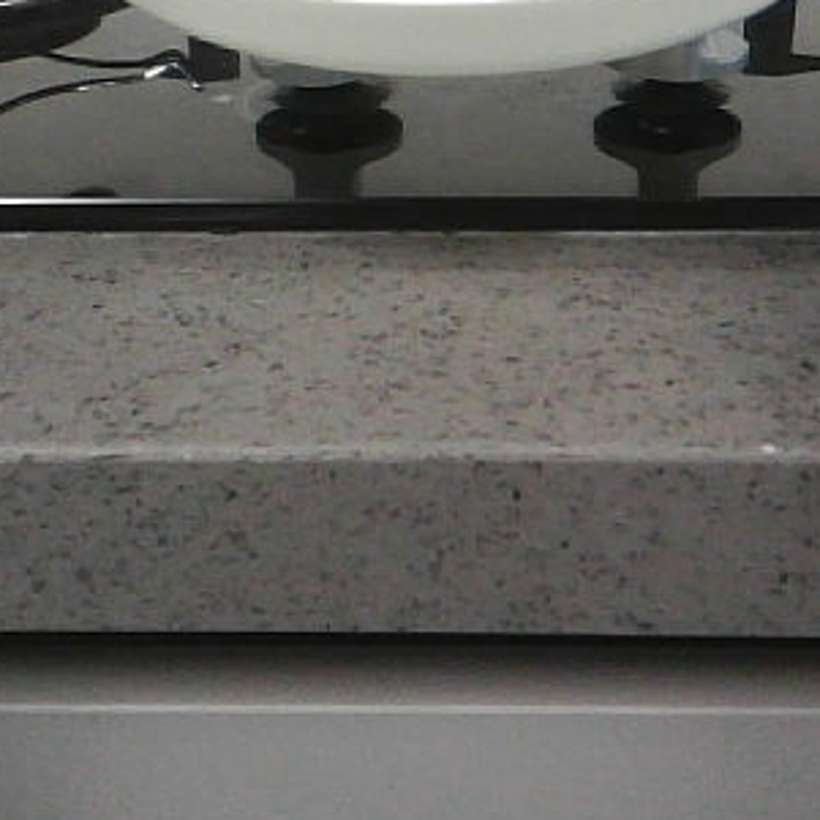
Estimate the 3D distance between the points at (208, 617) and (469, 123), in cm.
61.9
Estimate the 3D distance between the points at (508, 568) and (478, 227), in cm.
9.3
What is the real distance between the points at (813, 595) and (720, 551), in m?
0.020
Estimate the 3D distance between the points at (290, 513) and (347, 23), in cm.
8.6
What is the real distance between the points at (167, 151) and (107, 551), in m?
0.636
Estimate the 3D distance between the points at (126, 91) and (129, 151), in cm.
3.9
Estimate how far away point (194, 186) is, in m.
0.863
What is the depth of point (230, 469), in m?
0.233
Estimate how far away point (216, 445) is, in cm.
23.3
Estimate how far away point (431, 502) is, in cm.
23.4
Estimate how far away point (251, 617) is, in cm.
24.5
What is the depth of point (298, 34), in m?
0.236
